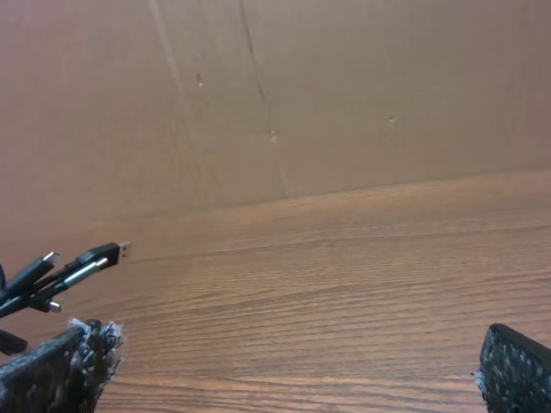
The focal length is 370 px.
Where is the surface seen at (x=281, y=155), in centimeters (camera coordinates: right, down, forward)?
(1.2, -8.6, 63.2)

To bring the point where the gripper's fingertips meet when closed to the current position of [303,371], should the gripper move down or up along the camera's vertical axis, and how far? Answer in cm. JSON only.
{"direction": "down", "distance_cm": 10.6}

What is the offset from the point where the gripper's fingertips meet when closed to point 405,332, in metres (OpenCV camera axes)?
(0.110, 0.078, 0.230)

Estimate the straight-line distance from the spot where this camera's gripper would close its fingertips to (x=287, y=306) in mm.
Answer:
312

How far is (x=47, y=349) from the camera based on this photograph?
78mm

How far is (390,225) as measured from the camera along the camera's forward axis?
0.494 m

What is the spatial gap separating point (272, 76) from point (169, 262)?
0.321 m

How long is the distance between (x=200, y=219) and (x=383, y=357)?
0.436 metres

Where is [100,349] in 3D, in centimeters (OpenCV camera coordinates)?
(-4.0, 3.3, 8.9)

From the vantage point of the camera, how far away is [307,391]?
297 mm

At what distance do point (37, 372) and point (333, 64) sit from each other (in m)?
0.554

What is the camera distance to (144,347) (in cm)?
39.8

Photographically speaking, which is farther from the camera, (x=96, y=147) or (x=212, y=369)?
(x=96, y=147)

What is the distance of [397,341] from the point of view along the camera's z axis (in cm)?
31.9

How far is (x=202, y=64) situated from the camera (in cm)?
59.9

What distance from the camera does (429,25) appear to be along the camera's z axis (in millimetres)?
497

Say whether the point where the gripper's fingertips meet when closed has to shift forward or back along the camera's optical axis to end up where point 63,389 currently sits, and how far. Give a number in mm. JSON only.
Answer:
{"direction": "back", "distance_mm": 18}

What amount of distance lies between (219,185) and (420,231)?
36.8 centimetres

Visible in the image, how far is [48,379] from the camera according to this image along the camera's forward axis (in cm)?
7.2

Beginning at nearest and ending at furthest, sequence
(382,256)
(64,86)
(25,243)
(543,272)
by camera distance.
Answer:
(543,272)
(382,256)
(64,86)
(25,243)

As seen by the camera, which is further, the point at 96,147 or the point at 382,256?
the point at 96,147

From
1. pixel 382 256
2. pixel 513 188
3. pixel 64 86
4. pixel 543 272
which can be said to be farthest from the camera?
pixel 64 86

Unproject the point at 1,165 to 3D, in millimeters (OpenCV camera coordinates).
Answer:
(-551, -82, 788)

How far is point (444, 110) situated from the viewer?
0.538 m

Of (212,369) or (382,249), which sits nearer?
(212,369)

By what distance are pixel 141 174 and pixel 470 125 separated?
0.574 metres

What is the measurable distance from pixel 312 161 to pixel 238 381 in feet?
1.269
